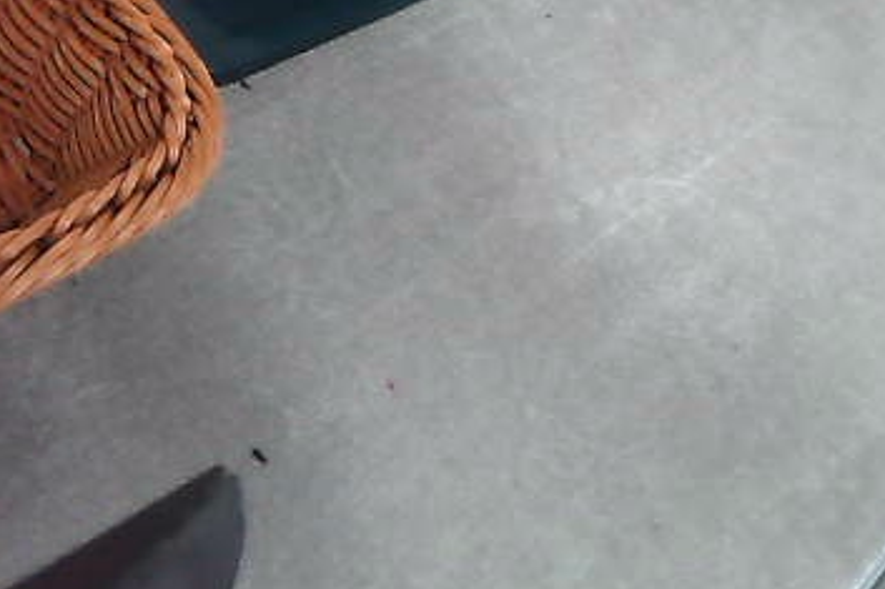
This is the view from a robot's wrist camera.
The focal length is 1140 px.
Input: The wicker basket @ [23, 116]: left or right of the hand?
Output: left
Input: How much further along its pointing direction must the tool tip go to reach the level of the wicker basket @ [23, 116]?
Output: about 20.5 cm
